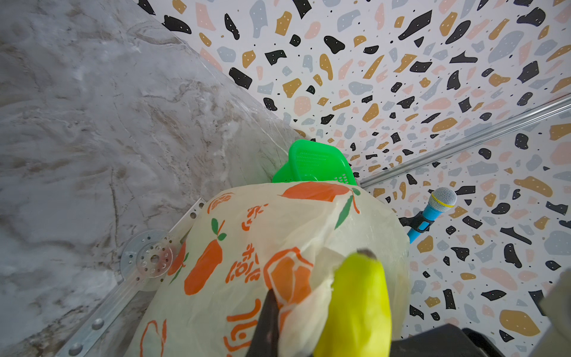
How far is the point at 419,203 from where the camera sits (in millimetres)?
750

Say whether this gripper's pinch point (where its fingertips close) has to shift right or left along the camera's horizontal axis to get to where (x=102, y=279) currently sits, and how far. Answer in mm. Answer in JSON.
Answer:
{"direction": "left", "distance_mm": 187}

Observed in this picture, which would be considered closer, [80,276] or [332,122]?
[80,276]

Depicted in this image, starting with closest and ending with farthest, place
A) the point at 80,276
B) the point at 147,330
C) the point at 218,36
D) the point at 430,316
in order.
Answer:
the point at 147,330 → the point at 80,276 → the point at 218,36 → the point at 430,316

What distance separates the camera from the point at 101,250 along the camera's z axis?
0.707 feet

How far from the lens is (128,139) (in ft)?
0.883

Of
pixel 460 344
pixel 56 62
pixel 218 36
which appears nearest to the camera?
pixel 460 344

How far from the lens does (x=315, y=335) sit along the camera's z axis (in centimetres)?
7.0

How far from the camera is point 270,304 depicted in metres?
0.081

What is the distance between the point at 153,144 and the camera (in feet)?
0.949

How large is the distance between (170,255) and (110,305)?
0.070 metres

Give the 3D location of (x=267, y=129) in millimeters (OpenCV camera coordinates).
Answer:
(-37, -138, 502)

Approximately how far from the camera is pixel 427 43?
1.419 feet

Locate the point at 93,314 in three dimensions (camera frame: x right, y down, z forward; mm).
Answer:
(-185, 115, 196)

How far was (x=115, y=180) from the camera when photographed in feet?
0.801

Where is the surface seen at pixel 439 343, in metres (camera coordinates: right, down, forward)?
(0.098, 0.090, 0.124)

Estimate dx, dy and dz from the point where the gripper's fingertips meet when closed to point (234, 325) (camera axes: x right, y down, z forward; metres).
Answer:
(-0.027, 0.024, 0.022)

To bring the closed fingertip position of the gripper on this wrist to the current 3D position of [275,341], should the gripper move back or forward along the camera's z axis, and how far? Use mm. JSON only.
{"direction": "back", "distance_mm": 29}

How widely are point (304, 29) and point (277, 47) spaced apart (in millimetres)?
63

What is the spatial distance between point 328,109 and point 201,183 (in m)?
0.417

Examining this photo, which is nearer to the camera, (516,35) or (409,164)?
(516,35)

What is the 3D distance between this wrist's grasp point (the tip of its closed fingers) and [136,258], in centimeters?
21.8

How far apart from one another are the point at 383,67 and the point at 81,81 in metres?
0.560

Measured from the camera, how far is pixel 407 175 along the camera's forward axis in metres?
0.801

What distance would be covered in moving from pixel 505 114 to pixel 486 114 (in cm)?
6.1

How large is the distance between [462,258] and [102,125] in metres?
0.927

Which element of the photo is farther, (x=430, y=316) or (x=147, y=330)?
(x=430, y=316)
